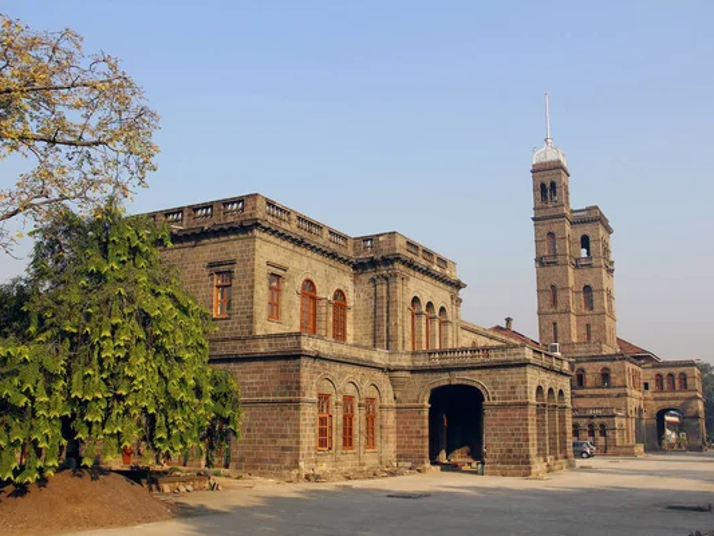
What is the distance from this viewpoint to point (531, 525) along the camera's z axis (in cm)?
1576

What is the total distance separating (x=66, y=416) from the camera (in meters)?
16.3

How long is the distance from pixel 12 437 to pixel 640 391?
208 ft

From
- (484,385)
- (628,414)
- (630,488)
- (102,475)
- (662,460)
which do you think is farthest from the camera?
(628,414)

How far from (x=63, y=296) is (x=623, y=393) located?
176 ft

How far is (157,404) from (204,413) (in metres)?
1.87

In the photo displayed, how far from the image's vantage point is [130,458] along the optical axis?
2750 cm

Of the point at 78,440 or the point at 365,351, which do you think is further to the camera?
the point at 365,351

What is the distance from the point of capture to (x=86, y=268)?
17.6 meters

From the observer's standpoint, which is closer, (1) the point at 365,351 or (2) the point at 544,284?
(1) the point at 365,351

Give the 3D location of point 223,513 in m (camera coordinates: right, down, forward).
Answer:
(-3.10, 5.68, 17.31)

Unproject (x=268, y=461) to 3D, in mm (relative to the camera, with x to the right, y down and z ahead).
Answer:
(-3034, 6645, 25703)

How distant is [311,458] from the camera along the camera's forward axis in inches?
1019

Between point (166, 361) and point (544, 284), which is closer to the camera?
point (166, 361)

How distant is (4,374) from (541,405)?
22.5 metres

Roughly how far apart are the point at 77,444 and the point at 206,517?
390 centimetres

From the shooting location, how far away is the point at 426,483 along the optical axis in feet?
86.3

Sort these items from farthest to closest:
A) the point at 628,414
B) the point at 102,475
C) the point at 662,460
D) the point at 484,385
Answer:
1. the point at 628,414
2. the point at 662,460
3. the point at 484,385
4. the point at 102,475

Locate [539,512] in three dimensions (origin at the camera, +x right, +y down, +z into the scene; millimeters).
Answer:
(4412, 5920, 18067)

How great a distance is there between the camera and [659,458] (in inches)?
1989

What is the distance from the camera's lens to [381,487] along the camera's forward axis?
80.4 feet

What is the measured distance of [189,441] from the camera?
18244 millimetres

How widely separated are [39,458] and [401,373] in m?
18.5
